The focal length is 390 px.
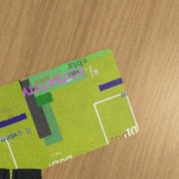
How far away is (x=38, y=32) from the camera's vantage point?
22.8 centimetres

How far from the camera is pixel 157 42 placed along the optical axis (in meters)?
0.243

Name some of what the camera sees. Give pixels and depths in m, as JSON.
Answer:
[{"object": "card", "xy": [57, 113], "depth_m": 0.231}]

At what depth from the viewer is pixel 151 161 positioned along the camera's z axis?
0.804 feet

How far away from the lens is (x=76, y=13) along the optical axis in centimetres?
23.3

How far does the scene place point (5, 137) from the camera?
22.6cm

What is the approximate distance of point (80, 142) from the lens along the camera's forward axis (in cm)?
23.5
